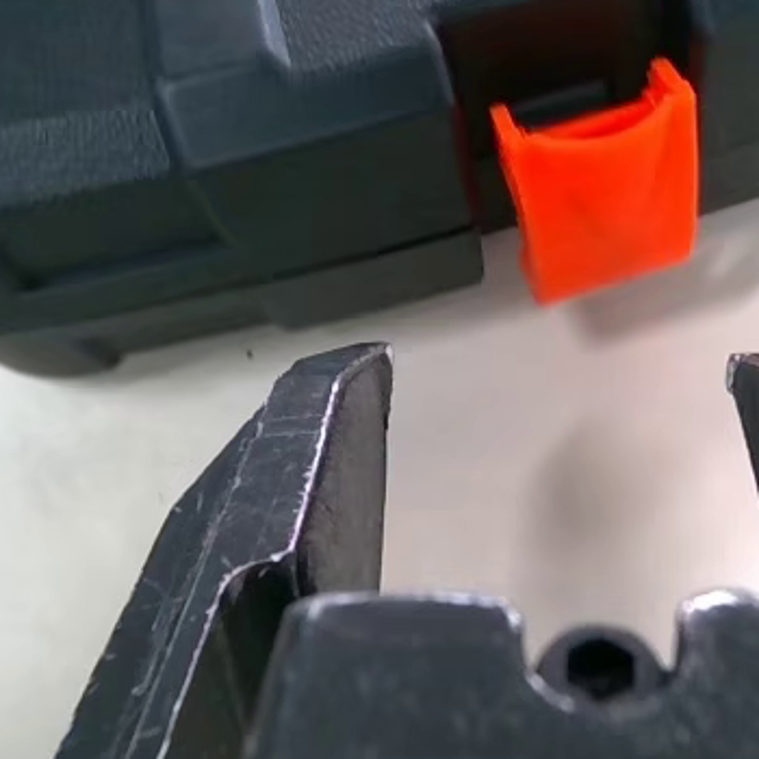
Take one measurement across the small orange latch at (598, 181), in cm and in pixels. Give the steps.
True size ~ 2.8 cm
Edges: (513, 205), (699, 154)
Size in the image = sqrt((699 - 513)**2 + (205 - 154)**2) = 193 px
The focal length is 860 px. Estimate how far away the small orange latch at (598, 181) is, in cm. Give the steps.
Distance from the camera = focal length * true size / size in the image = 860 * 2.8 / 193 = 12.5 cm
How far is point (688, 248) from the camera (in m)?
0.135
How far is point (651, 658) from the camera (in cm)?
6.0
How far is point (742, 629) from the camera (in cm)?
6.0
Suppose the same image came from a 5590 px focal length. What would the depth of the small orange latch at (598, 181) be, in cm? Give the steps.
Distance from the camera = focal length * true size / size in the image = 5590 * 2.8 / 193 = 81.1 cm
